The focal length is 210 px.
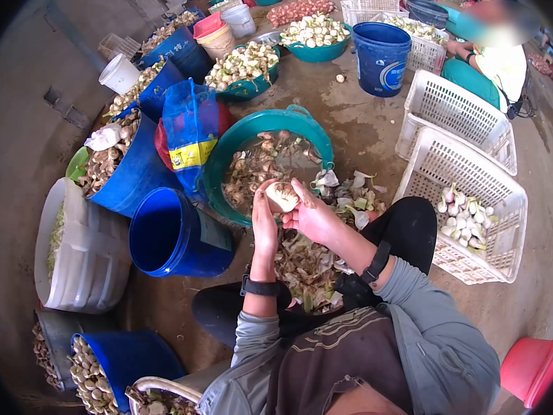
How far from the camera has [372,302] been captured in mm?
338

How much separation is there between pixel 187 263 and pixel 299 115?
73.7 centimetres

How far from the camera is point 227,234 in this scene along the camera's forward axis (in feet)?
2.98

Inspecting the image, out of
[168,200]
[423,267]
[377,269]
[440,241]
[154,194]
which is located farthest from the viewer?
[168,200]

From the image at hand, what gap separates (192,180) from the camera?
40.29 inches

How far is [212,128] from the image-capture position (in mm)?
919

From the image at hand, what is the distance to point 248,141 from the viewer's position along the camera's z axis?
101.3 centimetres

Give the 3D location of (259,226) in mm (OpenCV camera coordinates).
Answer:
(-29, 33, 366)

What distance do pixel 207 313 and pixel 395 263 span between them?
0.41 metres

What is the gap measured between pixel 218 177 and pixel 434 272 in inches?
40.87

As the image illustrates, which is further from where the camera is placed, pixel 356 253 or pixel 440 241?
pixel 440 241

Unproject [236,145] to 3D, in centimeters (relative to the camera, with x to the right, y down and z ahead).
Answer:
(-19.5, -30.0, 98.7)

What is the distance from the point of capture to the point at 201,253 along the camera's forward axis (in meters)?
0.72

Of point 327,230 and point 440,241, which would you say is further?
point 440,241

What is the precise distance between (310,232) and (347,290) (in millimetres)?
129

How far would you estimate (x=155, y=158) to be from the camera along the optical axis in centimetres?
88.3

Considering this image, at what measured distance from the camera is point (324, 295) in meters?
0.71

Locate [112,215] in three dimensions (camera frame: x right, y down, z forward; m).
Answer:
(-0.956, 0.043, 0.968)

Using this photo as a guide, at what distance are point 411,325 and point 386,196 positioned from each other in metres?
0.77

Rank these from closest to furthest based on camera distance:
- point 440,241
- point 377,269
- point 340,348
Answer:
point 340,348
point 377,269
point 440,241

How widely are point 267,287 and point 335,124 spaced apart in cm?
96.0

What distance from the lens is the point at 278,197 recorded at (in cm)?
37.8
